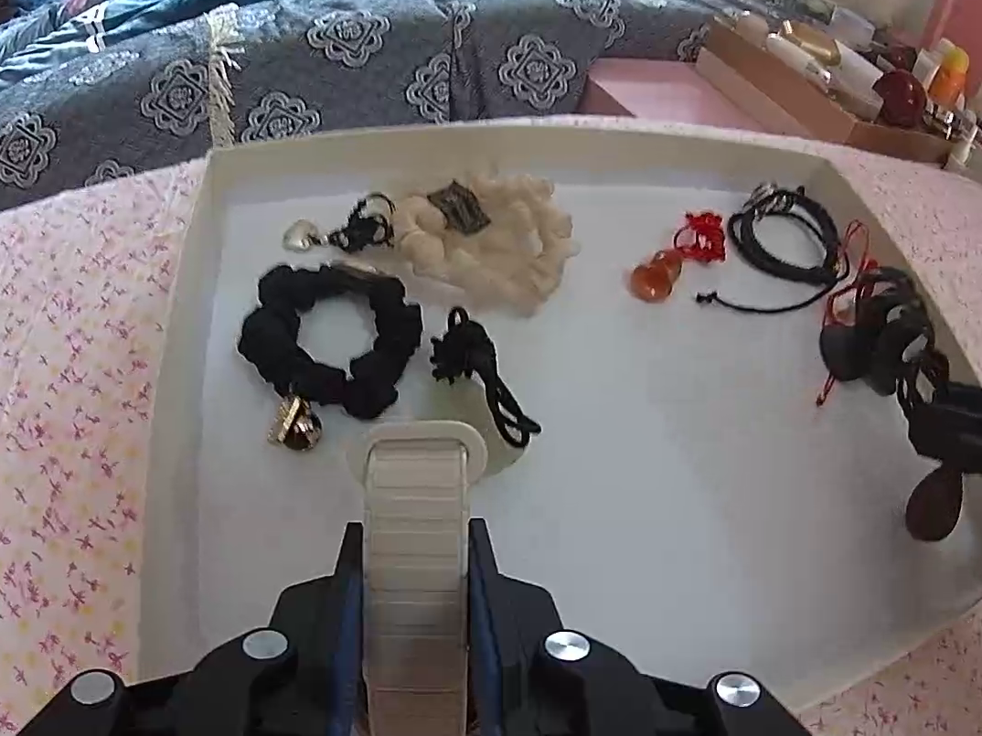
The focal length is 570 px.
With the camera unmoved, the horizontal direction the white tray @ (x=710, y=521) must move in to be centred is left.
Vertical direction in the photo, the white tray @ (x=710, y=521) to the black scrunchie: up.
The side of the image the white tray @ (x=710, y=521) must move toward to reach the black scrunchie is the left.
